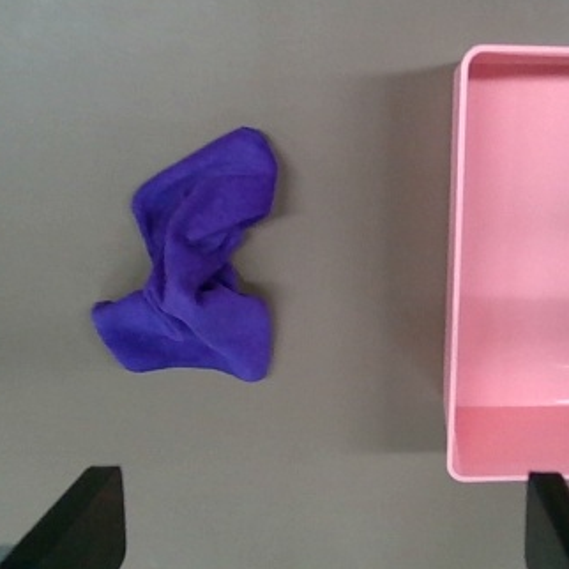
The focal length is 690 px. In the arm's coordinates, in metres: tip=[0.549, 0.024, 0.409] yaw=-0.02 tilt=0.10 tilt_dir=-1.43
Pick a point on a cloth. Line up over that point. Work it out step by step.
Cloth: pixel (189, 320)
Going straight down, the gripper lands at: (350, 200)
Offset right in the image ≈ -0.125 m
Offset up in the image ≈ -0.082 m
Image right, in the arm's axes = (cos(yaw), sin(yaw)) = (cos(-0.02), sin(-0.02)) = (1.000, -0.020)
Image up, in the arm's axes = (-sin(yaw), cos(yaw)) = (0.020, 1.000)
Move = offset right × image right + offset up × image up = -0.125 × (1.000, -0.020) + (-0.082) × (0.020, 1.000) = (-0.127, -0.080) m
Target = tip + move = (0.549, 0.024) + (-0.127, -0.080) = (0.422, -0.056) m
Distance to move = √((-0.127)² + (-0.080)²) = 0.150 m
Lined up already (within 0.02 m)? 0.150 ≥ 0.02, so no
